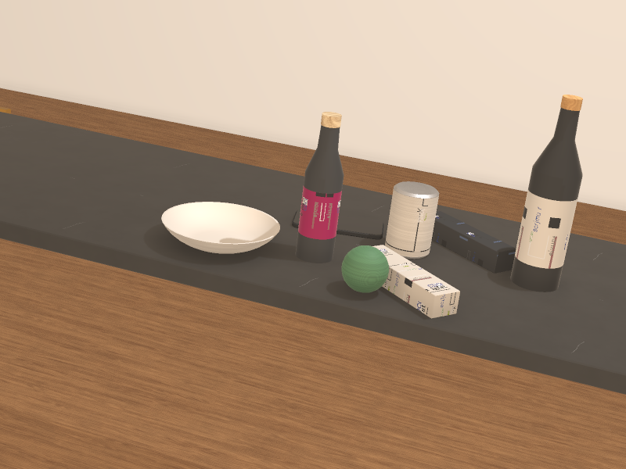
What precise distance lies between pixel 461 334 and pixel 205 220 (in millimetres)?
490

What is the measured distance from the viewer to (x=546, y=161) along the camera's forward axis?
155.4 cm

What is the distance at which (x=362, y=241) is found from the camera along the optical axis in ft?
5.652

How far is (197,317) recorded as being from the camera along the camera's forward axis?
337.9 centimetres

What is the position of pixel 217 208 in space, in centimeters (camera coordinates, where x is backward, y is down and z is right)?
(-171.1, -4.3, -15.7)

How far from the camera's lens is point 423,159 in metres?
5.253

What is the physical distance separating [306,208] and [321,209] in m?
0.025

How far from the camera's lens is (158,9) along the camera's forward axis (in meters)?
5.424

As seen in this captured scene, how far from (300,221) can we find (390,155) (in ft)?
12.241

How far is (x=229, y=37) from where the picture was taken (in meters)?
5.355

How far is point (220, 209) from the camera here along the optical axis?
1.711 metres

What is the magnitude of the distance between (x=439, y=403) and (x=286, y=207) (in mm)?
1372

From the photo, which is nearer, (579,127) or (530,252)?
(530,252)

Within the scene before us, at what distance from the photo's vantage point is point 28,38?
224.42 inches

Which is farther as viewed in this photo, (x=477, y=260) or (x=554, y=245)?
(x=477, y=260)

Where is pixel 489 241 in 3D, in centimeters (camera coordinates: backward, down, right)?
(-168.7, 1.1, 28.7)

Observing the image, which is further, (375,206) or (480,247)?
(375,206)
